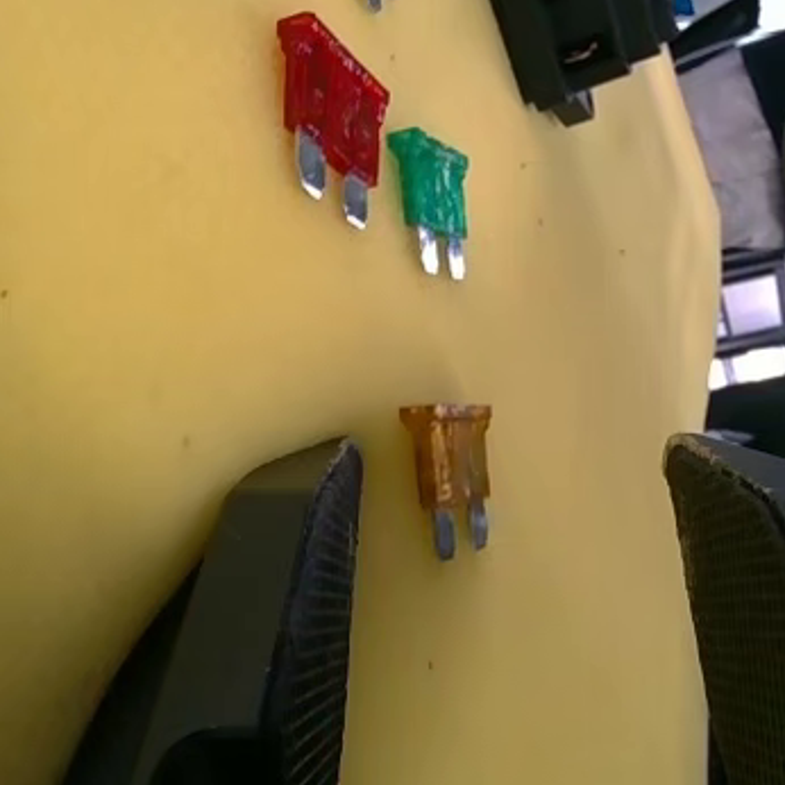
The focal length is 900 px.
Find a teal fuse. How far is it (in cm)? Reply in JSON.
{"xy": [434, 169], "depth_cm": 13.4}
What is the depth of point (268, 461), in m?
0.090
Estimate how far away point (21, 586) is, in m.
0.065
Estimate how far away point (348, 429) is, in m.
0.104
